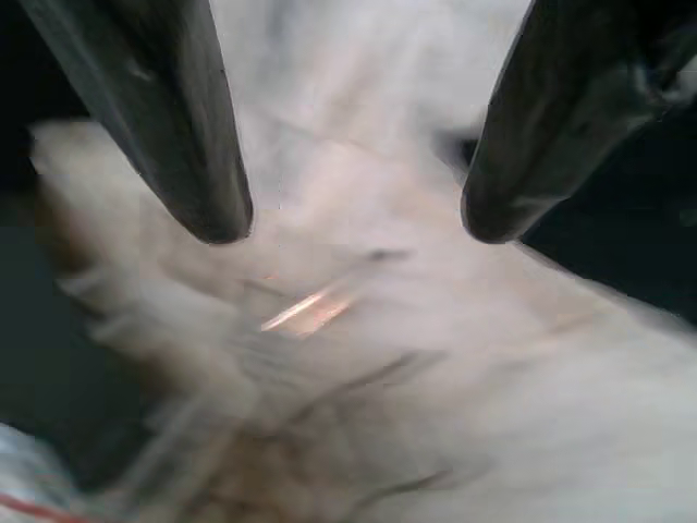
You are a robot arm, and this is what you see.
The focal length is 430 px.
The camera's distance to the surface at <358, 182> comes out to 96.2 cm.
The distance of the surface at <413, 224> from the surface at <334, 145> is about 24.3 cm.
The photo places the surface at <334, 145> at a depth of 95.0 cm.
